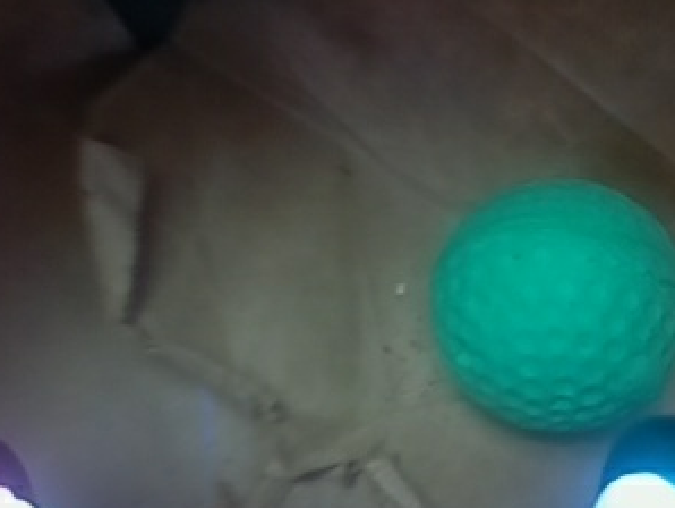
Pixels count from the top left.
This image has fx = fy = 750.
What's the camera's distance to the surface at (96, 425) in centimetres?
Roughly 13.6 cm.
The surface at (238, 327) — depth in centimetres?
Roughly 14.2 cm.
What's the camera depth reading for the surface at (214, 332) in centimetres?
Roughly 14.2 cm.
